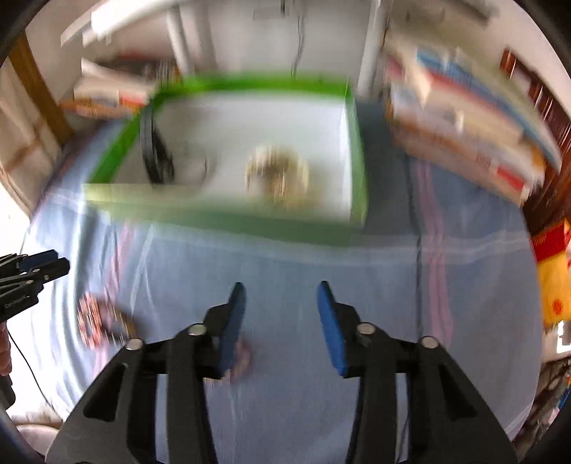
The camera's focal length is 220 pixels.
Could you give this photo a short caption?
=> Robot gripper over a cluttered table
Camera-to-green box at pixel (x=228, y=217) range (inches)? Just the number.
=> 6.5
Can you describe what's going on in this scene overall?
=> A dark gripper reaches over a table covered with a bluish-grey striped cloth. An open green box with a pale inside sits toward the back, holding a dark looped item and a cream-coloured one, while a few small coiled or ring-like items lie on the cloth nearer the gripper. Stacks of what look like books or papers stand on both sides toward the back.
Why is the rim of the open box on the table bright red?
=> It's actually green, not red.
